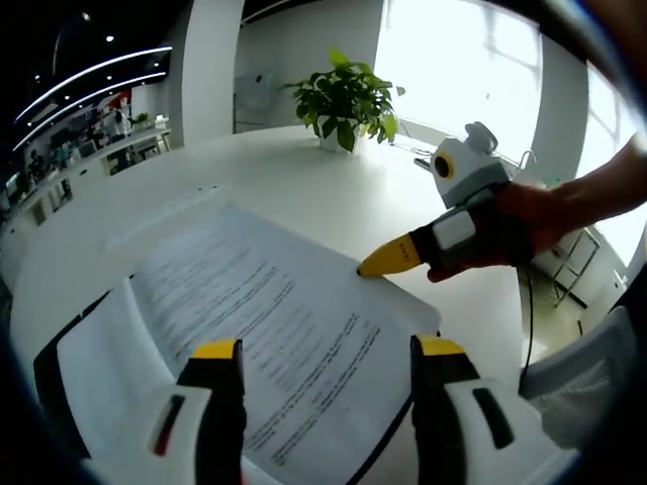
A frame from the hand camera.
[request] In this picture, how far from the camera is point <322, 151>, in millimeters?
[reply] 687 mm.
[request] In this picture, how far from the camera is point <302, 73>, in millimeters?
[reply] 2071 mm.
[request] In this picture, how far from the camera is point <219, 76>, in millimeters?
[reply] 1776 mm.
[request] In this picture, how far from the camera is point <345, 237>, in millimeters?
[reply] 298 mm.
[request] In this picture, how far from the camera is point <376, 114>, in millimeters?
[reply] 528 mm.
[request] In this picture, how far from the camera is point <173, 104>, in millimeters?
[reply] 1684 mm.
